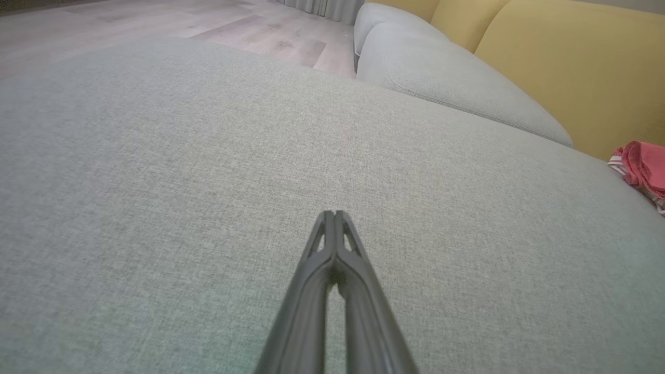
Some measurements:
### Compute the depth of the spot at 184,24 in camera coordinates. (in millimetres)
It's roughly 1584 millimetres from the lens.

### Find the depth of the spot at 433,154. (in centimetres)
25.2 centimetres.

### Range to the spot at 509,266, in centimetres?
17.7 centimetres from the camera.

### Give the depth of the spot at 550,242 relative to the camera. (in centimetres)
About 20.3 centimetres from the camera.

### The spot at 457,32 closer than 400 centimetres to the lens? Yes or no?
yes

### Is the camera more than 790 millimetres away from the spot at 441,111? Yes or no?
no

